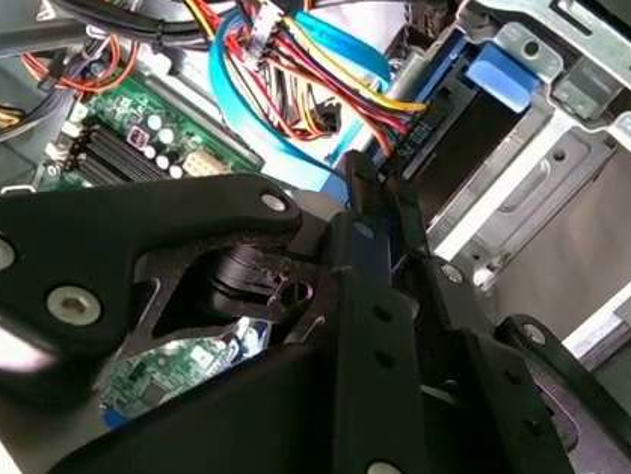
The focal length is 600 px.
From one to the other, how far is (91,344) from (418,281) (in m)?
0.08

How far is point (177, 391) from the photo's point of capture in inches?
16.37

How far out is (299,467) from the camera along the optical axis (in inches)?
2.83

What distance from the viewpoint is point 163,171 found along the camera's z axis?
1.115 ft

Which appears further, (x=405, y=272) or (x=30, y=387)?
(x=405, y=272)

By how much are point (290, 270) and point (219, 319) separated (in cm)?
1.7

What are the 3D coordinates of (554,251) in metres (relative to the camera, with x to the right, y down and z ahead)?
(0.113, 0.007, 0.280)

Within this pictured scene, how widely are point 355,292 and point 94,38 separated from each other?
267 mm

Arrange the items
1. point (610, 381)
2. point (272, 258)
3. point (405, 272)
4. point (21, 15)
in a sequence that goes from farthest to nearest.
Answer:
point (21, 15)
point (610, 381)
point (405, 272)
point (272, 258)

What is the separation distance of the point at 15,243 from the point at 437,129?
0.358ft

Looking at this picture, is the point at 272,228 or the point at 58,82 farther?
the point at 58,82

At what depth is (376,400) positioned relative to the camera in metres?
0.08

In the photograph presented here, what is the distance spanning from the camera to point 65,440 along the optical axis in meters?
0.07

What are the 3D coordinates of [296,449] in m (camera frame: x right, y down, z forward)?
(-0.002, 0.026, 0.074)

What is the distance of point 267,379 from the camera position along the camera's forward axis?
0.08 m

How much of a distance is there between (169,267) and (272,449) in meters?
0.04

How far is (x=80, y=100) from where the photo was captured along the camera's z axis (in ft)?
1.10

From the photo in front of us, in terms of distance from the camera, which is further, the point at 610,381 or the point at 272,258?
the point at 610,381

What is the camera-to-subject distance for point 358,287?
0.10 meters

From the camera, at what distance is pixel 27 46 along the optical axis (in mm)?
266

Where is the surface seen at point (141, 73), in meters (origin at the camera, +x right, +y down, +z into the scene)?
(-0.098, -0.093, 0.338)

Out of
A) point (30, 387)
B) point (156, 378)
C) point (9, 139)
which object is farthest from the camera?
point (156, 378)

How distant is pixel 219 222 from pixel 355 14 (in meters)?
0.23
